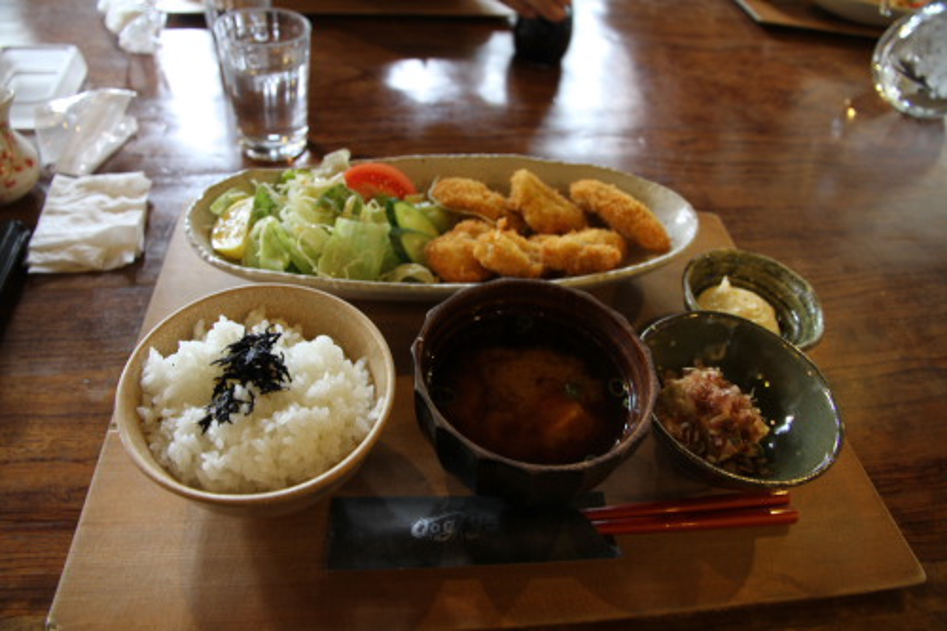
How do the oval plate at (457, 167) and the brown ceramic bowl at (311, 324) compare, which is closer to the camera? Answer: The brown ceramic bowl
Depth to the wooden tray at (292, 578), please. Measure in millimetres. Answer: ~306 millimetres
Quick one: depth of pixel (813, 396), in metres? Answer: ~0.348 metres
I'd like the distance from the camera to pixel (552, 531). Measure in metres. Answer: ~0.314 metres
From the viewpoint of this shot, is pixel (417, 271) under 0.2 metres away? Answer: No
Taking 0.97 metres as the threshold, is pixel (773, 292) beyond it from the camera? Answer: No
